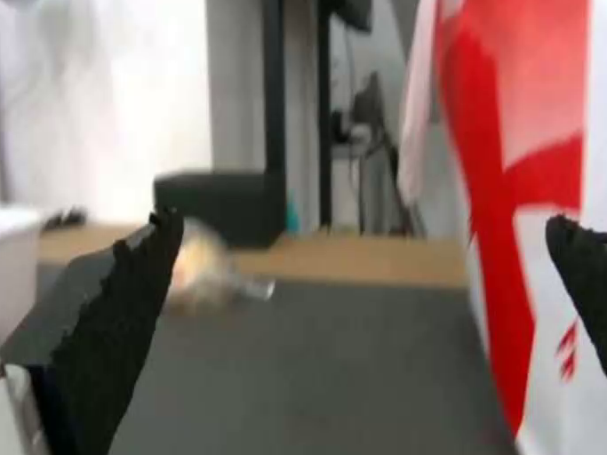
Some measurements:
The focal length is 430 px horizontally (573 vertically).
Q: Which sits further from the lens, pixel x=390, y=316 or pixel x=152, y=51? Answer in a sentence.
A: Of pixel x=152, y=51 and pixel x=390, y=316, the more remote from the camera is pixel x=152, y=51.
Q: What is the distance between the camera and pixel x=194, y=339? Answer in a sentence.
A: The estimated depth of pixel x=194, y=339 from the camera is 481 millimeters.
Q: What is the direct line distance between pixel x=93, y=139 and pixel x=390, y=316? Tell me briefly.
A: The 3D distance between pixel x=93, y=139 and pixel x=390, y=316 comes to 763 millimeters.
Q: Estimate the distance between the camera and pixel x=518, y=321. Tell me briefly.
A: Measured from the camera, pixel x=518, y=321 is 245 millimeters away.
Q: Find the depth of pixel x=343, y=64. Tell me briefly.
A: The distance from the camera to pixel x=343, y=64 is 2733 millimeters.
